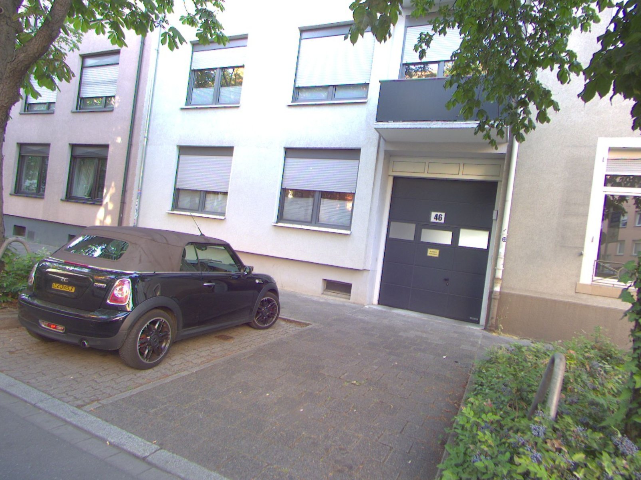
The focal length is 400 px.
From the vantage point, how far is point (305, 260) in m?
9.74

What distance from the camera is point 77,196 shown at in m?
14.4

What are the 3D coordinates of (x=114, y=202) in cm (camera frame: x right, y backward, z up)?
(-659, -1283, 117)

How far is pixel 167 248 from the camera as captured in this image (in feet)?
15.1

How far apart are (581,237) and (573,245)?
195 millimetres

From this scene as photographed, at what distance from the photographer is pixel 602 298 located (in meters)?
7.09

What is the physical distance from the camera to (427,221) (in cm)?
917

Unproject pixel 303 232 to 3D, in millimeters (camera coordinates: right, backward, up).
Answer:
(-397, -9766, 168)

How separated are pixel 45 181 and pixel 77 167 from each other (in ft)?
14.5

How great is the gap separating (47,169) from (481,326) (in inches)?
730

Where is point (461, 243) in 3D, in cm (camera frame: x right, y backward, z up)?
(319, -884, -8)

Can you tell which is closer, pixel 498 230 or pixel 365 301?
pixel 498 230

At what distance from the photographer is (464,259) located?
8.75 meters

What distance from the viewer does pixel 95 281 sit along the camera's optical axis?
391 cm

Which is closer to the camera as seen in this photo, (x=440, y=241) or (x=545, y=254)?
(x=545, y=254)

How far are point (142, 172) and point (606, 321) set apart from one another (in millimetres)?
12282

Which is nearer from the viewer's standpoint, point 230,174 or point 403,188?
point 403,188

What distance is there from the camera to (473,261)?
8.68m

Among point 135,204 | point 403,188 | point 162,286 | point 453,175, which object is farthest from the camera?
point 135,204

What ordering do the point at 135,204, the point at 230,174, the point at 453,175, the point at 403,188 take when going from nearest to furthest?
the point at 453,175 → the point at 403,188 → the point at 230,174 → the point at 135,204

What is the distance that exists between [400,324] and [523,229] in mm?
3020

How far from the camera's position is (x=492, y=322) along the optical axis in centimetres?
771

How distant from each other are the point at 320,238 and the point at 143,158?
6.45 meters
